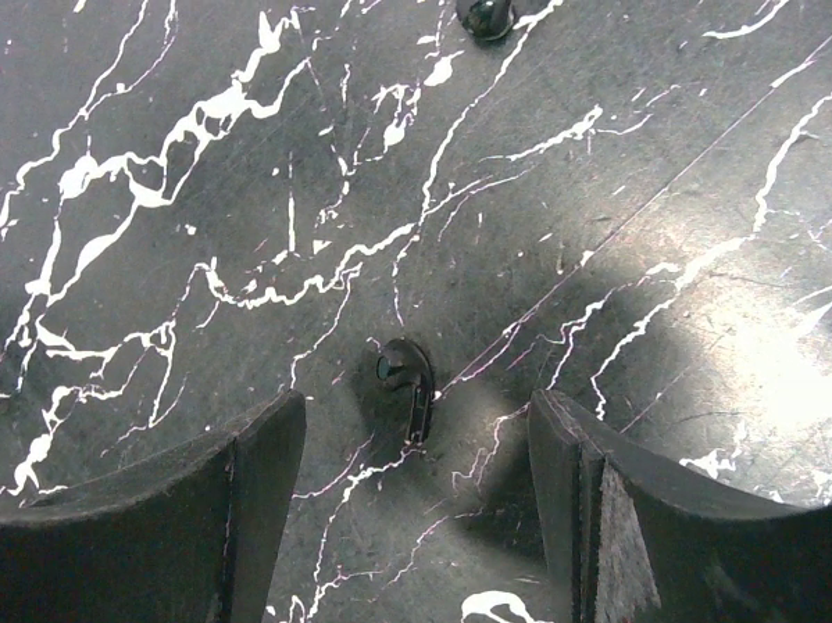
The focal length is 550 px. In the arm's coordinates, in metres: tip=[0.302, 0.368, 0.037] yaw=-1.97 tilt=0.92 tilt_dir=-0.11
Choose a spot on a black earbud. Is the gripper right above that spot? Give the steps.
Black earbud: pixel (403, 364)
Where the gripper would land: (435, 393)
Gap right in the picture ≈ -0.006 m
Gap up in the picture ≈ 0.009 m
Picture right, in the arm's axes = (cos(yaw), sin(yaw)) = (cos(-1.97), sin(-1.97)) = (-0.389, -0.921)
Picture up, in the arm's axes = (-sin(yaw), cos(yaw)) = (0.921, -0.389)
Move = gap right × picture right + gap up × picture up = -0.006 × (-0.389, -0.921) + 0.009 × (0.921, -0.389) = (0.011, 0.002) m
Goal = tip + move = (0.302, 0.368) + (0.011, 0.002) = (0.313, 0.370) m
Distance to move = √(0.011² + 0.002²) = 0.011 m
Lined up (within 0.02 m)? 0.011 < 0.02, so yes
